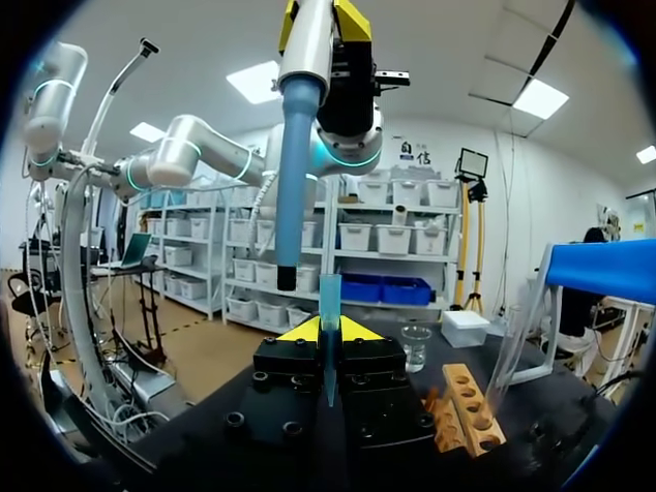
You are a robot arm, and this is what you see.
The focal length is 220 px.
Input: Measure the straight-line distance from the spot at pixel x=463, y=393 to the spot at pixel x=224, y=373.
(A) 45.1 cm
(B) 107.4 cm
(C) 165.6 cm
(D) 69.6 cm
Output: C
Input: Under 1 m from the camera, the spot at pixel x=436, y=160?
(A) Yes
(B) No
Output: B
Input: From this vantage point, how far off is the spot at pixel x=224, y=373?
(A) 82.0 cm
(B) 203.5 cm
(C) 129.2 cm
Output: C
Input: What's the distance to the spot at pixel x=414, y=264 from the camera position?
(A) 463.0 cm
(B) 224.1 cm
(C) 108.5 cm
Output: B
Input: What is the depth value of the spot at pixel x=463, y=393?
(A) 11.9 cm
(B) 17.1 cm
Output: B
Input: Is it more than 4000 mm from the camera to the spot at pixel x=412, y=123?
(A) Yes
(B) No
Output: B
